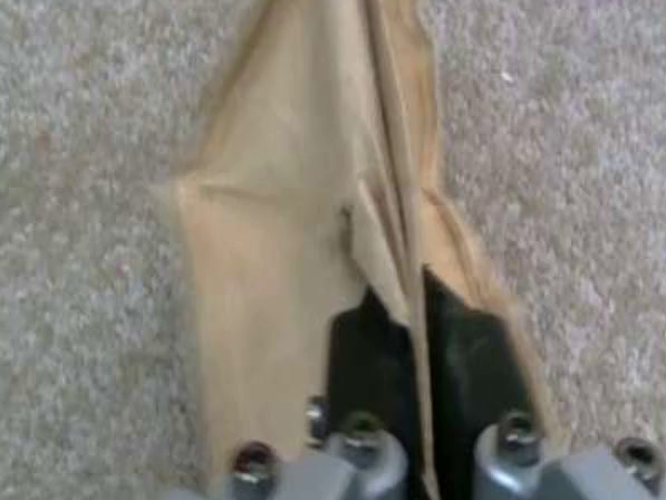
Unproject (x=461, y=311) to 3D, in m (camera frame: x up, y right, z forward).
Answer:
(-0.010, 0.027, 0.115)

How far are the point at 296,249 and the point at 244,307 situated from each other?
0.058 ft

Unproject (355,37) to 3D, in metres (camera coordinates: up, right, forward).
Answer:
(0.041, 0.006, 0.145)

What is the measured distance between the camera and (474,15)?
19.3 cm

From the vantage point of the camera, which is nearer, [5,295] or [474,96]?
[5,295]

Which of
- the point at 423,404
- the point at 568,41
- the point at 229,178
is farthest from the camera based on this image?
the point at 568,41

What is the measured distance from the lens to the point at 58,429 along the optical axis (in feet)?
0.415

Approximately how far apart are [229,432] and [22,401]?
0.156 feet

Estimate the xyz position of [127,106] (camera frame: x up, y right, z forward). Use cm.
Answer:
(3.2, -6.1, 16.8)

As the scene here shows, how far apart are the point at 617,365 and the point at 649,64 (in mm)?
94

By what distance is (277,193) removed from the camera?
153mm

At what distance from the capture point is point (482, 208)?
160 millimetres

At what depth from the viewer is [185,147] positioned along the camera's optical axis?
0.531 feet

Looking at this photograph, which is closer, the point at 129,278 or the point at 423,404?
the point at 423,404

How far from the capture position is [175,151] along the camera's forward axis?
162 mm

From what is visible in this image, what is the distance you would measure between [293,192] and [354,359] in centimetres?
5.3

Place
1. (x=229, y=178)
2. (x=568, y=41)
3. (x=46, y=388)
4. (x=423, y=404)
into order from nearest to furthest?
(x=423, y=404) → (x=46, y=388) → (x=229, y=178) → (x=568, y=41)

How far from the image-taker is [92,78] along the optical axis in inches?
6.72

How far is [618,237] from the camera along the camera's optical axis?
0.157 meters

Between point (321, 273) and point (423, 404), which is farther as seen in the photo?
point (321, 273)

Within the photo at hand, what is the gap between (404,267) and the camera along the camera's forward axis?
4.93 inches

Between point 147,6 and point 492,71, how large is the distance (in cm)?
11.4

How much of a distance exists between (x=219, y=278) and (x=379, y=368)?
0.188ft
